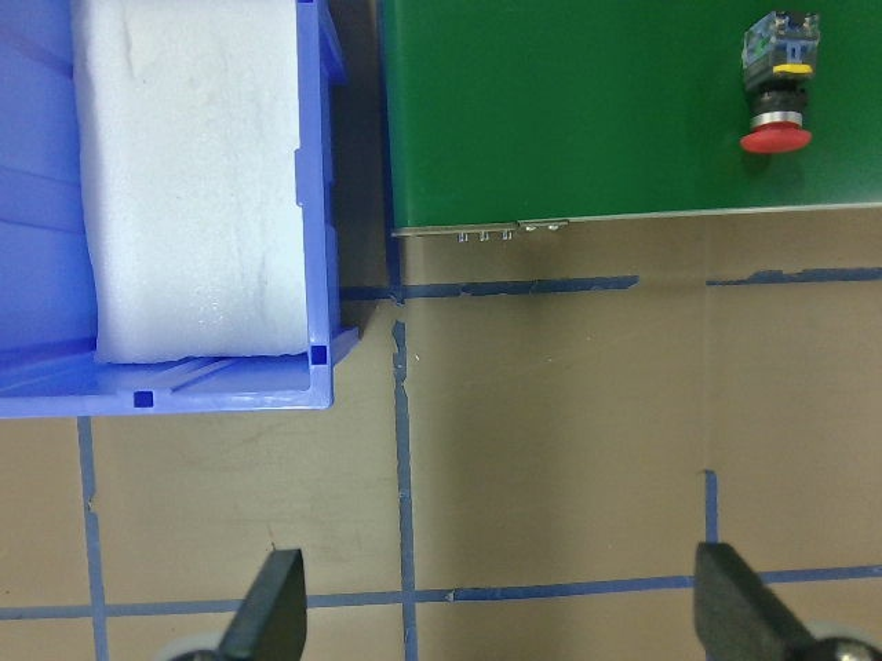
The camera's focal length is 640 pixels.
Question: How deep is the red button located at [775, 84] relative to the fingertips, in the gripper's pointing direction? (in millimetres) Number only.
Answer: 243

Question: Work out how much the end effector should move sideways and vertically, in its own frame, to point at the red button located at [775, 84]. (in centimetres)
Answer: right 18.2 and up 18.0

